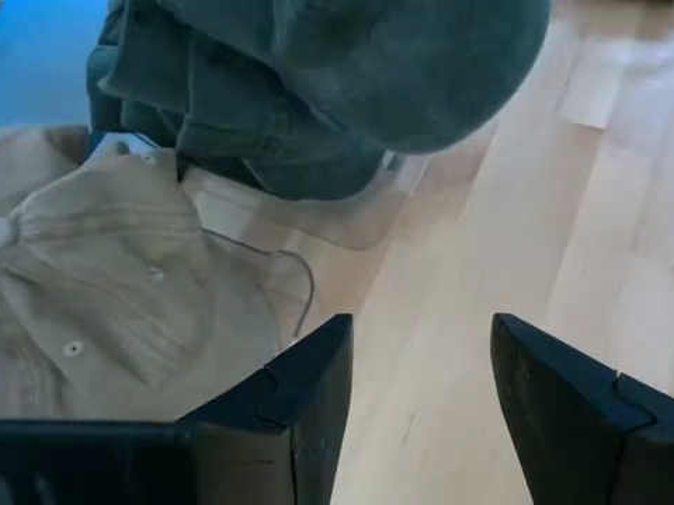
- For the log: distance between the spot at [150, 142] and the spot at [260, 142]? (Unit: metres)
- Around 0.123 m.
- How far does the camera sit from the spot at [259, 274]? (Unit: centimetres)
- Around 42.8 cm.
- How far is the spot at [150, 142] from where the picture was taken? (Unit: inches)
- Around 14.5 in.
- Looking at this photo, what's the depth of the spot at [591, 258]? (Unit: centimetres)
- Around 36.0 cm.
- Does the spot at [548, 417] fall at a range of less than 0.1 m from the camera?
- Yes.
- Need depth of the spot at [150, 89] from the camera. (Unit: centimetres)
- Around 28.6 cm.
